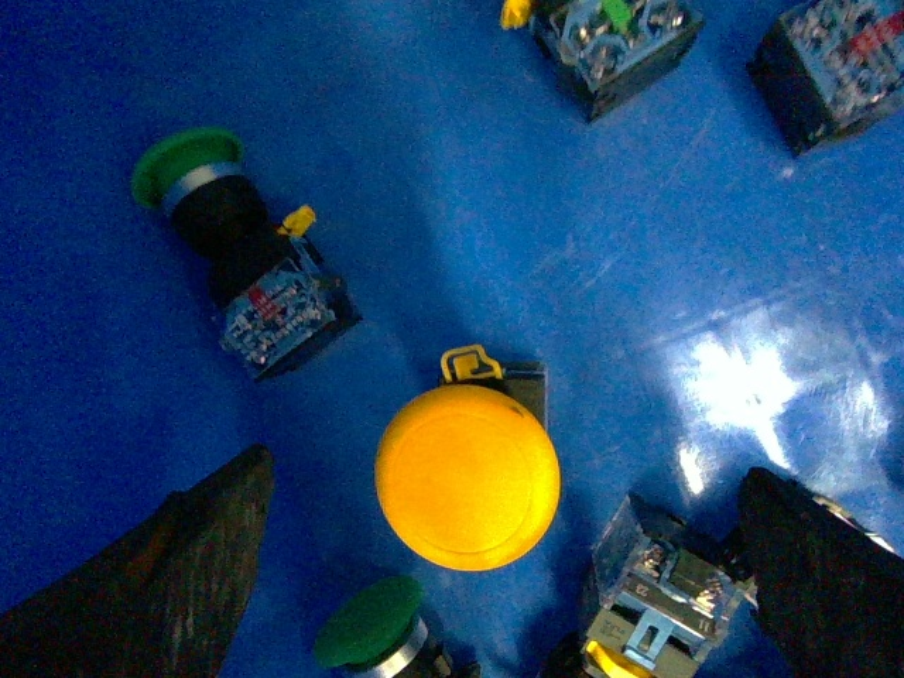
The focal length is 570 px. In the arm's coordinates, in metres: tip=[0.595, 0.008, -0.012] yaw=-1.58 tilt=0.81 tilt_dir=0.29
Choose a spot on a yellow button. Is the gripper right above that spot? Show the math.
Yellow button: at (468, 476)
Going straight down, the gripper lands at: (505, 466)
Gap right in the picture ~ -0.007 m
Gap up in the picture ~ -0.002 m
Picture right, in the arm's axes = (cos(yaw), sin(yaw)) = (cos(-1.58), sin(-1.58)) = (-0.009, -1.000)
Picture up, in the arm's axes = (-sin(yaw), cos(yaw)) = (1.000, -0.009)
Move = gap right * picture right + gap up * picture up = -0.007 * (-0.009, -1.000) + (-0.002) * (1.000, -0.009) = (-0.002, 0.007) m
New position = tip + move = (0.595, 0.008) + (-0.002, 0.007) = (0.593, 0.015) m
Length of the move = sqrt((-0.002)**2 + 0.007**2) = 0.007 m
Lined up (within 0.02 m)? 0.007 < 0.02, so yes
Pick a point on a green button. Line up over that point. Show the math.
Green button: at (370, 619)
Going straight down, the gripper lands at: (505, 466)
Gap right in the picture ~ -0.055 m
Gap up in the picture ~ -0.044 m
Picture right, in the arm's axes = (cos(yaw), sin(yaw)) = (cos(-1.58), sin(-1.58)) = (-0.009, -1.000)
Picture up, in the arm's axes = (-sin(yaw), cos(yaw)) = (1.000, -0.009)
Move = gap right * picture right + gap up * picture up = -0.055 * (-0.009, -1.000) + (-0.044) * (1.000, -0.009) = (-0.044, 0.055) m
New position = tip + move = (0.595, 0.008) + (-0.044, 0.055) = (0.551, 0.063) m
Length of the move = sqrt((-0.044)**2 + 0.055**2) = 0.070 m
Lined up before the move (within 0.02 m)? 0.070 >= 0.02, so no
